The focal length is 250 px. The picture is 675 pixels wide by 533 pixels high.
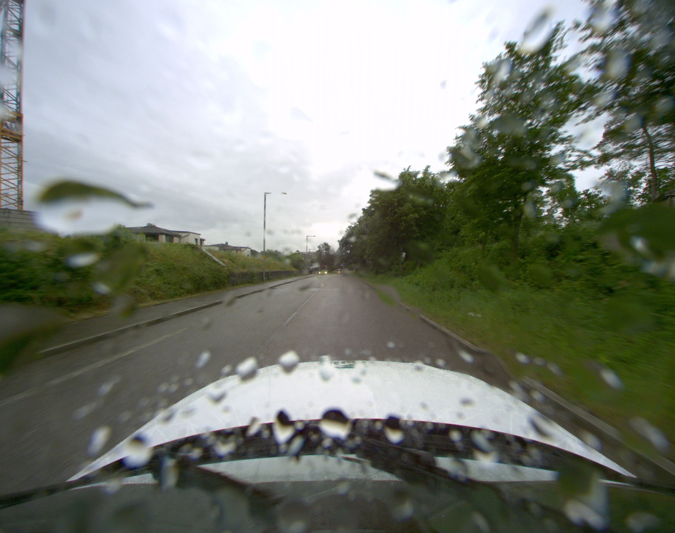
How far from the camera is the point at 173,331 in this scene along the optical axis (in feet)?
19.4

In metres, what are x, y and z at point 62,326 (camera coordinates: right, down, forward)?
(-6.61, 1.44, 5.97)

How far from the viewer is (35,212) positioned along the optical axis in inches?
682

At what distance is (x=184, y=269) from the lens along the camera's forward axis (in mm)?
12339

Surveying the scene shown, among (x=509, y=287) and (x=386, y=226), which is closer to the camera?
(x=509, y=287)

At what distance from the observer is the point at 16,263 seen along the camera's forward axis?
5743 millimetres

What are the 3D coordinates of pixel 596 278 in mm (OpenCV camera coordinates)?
(5683, 290, 5640)

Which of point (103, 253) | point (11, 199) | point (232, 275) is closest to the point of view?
point (103, 253)

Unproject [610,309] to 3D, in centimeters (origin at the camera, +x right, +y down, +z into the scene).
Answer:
(448, 74, 422)

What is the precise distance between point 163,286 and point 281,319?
6.76m

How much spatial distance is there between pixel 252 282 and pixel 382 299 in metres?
12.7

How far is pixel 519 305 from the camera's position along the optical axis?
220 inches

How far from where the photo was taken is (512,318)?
17.6 feet

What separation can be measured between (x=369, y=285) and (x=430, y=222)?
6.94 meters

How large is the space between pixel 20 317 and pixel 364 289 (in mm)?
13406

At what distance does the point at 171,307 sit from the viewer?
8800 millimetres

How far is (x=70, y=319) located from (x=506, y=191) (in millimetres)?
13601

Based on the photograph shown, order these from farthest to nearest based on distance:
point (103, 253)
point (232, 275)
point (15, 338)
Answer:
point (232, 275) → point (103, 253) → point (15, 338)

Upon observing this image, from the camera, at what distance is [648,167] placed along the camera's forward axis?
575 cm

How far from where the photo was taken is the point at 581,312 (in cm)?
450

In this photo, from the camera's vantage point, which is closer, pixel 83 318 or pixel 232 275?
pixel 83 318

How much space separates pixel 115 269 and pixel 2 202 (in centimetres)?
1909

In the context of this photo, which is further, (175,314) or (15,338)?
(175,314)
